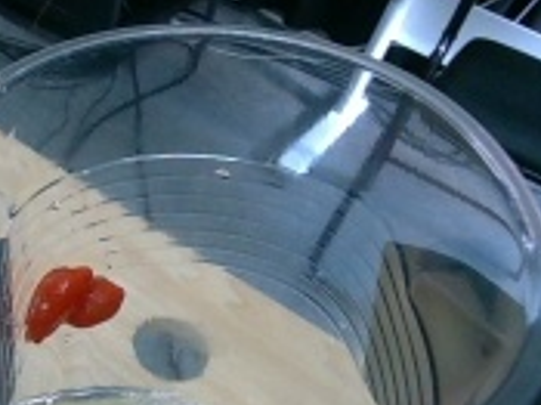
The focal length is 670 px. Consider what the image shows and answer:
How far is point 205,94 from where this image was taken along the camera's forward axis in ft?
0.369

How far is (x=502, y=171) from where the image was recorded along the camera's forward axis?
91 millimetres

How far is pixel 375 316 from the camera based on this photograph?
0.117 m

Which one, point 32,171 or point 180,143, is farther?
point 180,143

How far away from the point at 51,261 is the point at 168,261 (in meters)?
0.029

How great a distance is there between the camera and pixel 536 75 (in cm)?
137.9

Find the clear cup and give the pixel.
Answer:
(230,310)

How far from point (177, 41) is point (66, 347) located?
2.65 inches

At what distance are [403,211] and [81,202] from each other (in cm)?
5.3

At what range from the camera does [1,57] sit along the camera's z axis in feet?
5.326

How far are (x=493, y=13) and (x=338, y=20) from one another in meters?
0.511

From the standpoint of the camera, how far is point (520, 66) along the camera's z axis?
1392mm

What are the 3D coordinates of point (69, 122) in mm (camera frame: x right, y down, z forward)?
(-31, -13, 102)

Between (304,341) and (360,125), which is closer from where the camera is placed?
(360,125)

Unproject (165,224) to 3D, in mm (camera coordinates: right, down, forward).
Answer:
(-21, 4, 132)

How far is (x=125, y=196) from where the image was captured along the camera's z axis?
12.3 centimetres

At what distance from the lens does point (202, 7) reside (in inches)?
80.76

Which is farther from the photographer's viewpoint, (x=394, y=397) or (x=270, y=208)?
(x=270, y=208)
